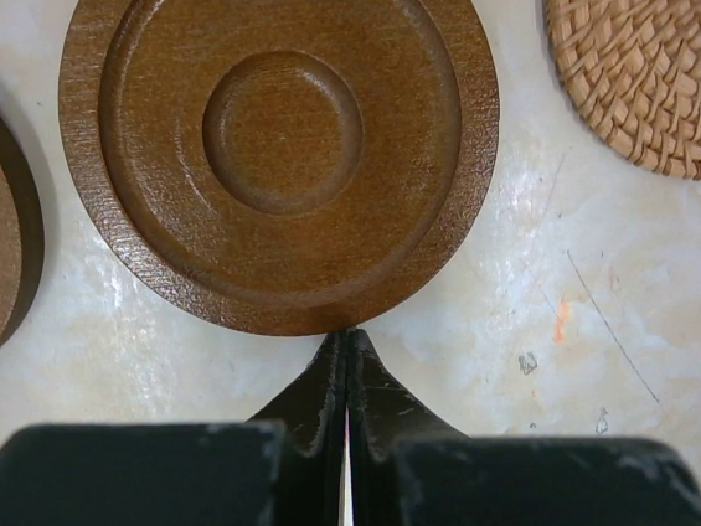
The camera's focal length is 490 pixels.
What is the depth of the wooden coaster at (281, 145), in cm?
12.5
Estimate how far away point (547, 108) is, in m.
0.13
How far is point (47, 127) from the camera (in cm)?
12.8
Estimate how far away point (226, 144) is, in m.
0.13
